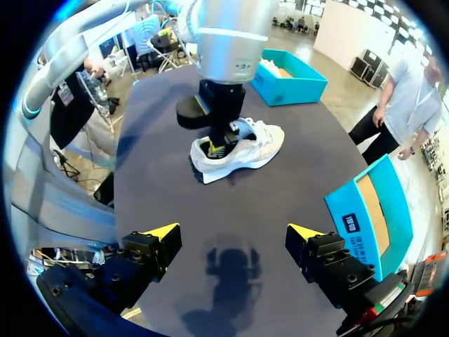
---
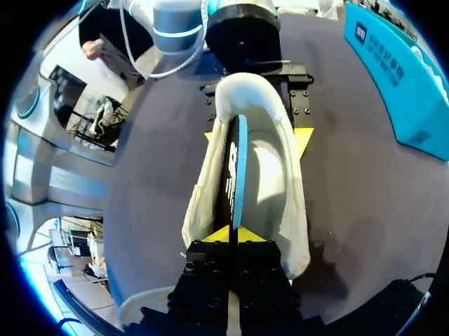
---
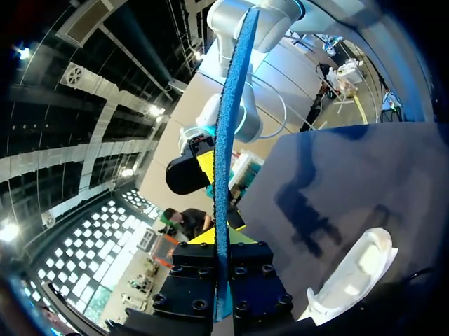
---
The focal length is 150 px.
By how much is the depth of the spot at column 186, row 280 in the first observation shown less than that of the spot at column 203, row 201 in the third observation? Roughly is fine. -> 219 centimeters
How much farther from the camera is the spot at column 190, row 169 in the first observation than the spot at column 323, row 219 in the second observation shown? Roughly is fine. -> 27 centimeters
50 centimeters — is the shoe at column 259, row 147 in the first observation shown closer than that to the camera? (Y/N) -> Y
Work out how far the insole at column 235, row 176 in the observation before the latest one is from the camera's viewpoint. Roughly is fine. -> 10 centimeters
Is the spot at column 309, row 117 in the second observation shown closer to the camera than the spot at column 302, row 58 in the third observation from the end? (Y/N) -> Y
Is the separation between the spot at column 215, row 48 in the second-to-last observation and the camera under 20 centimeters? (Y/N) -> Y
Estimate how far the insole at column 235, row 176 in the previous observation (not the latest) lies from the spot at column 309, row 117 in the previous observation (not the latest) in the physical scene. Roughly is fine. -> 10 centimeters
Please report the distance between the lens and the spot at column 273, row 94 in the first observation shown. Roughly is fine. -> 50 centimeters
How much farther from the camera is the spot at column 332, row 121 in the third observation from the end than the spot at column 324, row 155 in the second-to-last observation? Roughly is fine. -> 38 centimeters
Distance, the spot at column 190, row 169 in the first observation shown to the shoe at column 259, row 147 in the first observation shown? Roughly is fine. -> 21 centimeters
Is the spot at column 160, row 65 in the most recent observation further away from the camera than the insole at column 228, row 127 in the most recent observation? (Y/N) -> Y
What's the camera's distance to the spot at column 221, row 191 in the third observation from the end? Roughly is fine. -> 40 centimeters
